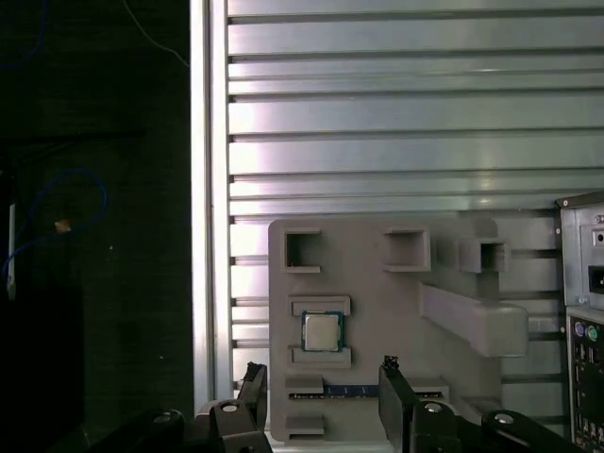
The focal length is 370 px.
Guess how far the tray at (x=377, y=302) is from the lens.
Answer: 0.35 m
What's the distance to point (x=155, y=394) from the camera position?
Answer: 1.20 m
What's the range from the camera to point (x=23, y=91)?
Answer: 1.24 m
Which one is more in the foreground, point (x=100, y=29) or the cpu at (x=322, y=331)?
Answer: The cpu at (x=322, y=331)
Please tell me the depth of point (x=191, y=407) as seen from the camera.
Answer: 1.20 m
For this image, determine the depth of point (x=489, y=387).
Answer: 0.35 m
Which is closer: point (x=58, y=70), point (x=206, y=267)?
Answer: Point (x=206, y=267)
